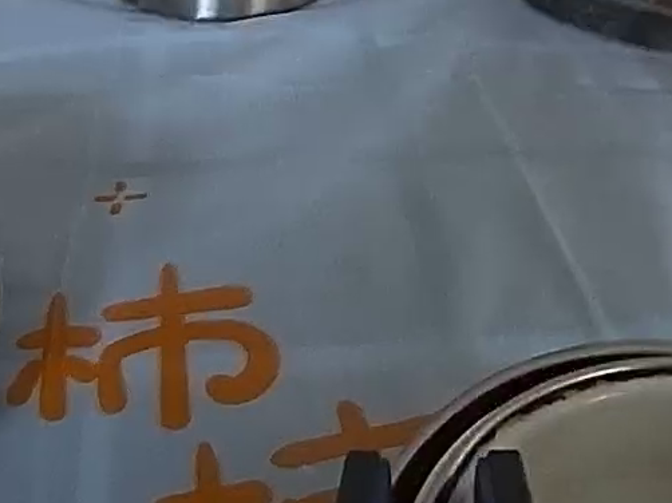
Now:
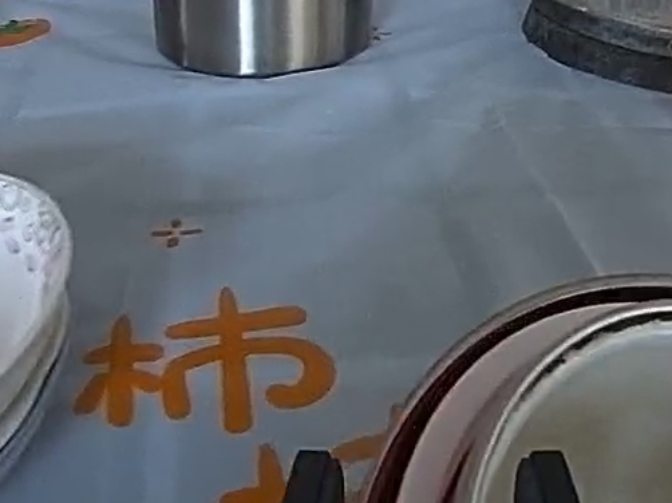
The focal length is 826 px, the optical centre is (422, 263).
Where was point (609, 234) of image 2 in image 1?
[583, 210]
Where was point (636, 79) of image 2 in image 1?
[617, 33]
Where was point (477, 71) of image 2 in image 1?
[449, 17]
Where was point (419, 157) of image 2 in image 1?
[383, 114]
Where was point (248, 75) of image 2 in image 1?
[207, 19]
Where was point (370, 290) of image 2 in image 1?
[322, 268]
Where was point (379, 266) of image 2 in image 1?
[334, 240]
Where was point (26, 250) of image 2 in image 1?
out of view
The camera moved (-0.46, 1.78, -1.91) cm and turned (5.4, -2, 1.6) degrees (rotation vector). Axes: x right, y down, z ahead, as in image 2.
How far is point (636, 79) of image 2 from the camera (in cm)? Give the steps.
Match in image 1: (617, 33)
Lens distortion: too large to triangulate
Estimated depth ≈ 45.7 cm
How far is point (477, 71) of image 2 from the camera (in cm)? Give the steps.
Match in image 1: (449, 17)
Lens distortion: too large to triangulate
Estimated depth ≈ 45.1 cm
